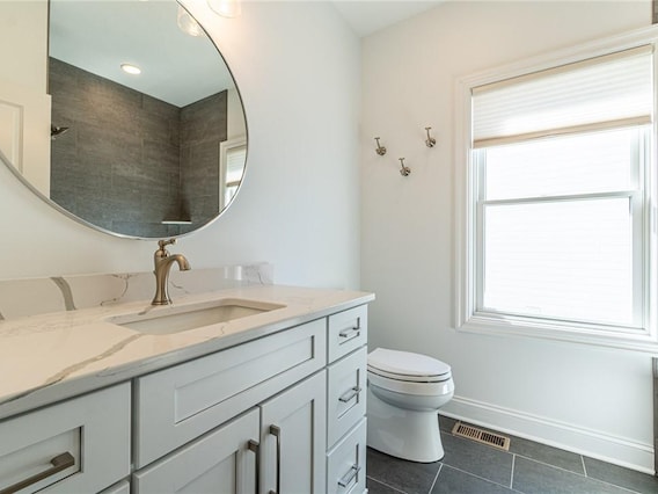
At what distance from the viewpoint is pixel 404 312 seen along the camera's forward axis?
91.2 inches

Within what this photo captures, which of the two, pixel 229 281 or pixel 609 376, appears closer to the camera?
pixel 229 281

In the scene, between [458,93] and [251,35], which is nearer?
[251,35]

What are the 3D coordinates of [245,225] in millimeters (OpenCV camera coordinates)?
(-399, -101, 1507)

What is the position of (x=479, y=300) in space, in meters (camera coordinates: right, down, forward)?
(0.97, 0.35, 2.14)

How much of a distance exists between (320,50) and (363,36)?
2.18 feet

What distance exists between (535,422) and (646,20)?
7.17 feet

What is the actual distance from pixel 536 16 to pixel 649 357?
1934mm

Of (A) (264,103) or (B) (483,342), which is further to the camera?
(B) (483,342)

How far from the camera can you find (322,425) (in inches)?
41.1

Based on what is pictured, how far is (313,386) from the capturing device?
3.26 ft

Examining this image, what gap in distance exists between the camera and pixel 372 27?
2384 millimetres

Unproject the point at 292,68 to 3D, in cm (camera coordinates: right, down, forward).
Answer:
(-21, -100, 181)

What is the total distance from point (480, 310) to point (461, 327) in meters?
0.17

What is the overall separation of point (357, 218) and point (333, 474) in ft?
5.59

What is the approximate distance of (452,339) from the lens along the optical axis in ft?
7.06

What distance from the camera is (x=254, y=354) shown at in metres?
0.78

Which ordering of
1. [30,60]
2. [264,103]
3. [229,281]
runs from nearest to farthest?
[30,60]
[229,281]
[264,103]

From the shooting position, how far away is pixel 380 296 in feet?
7.94

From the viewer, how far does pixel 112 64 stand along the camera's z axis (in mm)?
1054

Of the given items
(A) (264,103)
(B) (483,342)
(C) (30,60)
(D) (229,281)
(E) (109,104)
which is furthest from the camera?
(B) (483,342)

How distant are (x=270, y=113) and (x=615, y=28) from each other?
6.05 ft

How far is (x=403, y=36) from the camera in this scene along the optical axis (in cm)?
233
